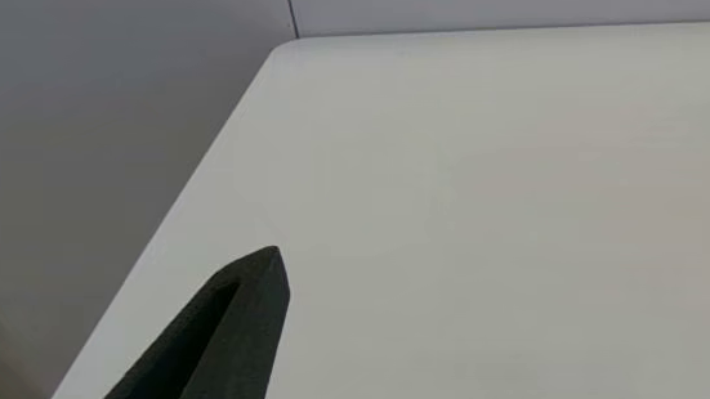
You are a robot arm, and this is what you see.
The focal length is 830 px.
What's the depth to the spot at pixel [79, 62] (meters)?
About 0.783 meters.
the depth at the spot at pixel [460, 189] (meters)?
About 0.519 meters.
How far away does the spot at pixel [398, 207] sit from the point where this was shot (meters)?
About 0.513 meters.
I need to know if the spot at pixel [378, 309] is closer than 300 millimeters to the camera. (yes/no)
No.
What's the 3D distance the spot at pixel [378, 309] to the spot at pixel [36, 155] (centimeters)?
About 50.6 centimeters.
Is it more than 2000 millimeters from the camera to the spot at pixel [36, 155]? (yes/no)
No.
